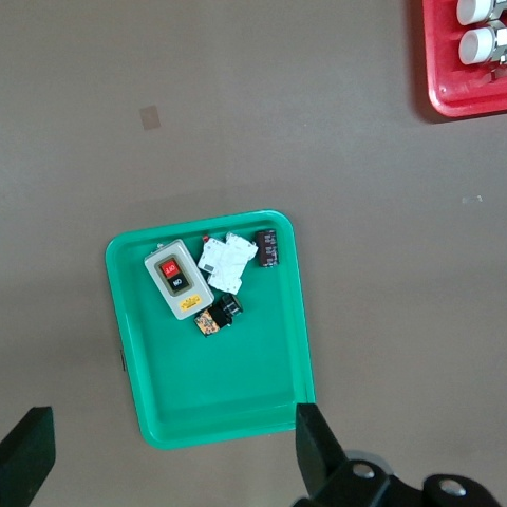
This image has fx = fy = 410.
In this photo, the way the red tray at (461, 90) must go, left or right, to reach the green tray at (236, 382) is left.
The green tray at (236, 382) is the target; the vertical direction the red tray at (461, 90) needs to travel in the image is down.
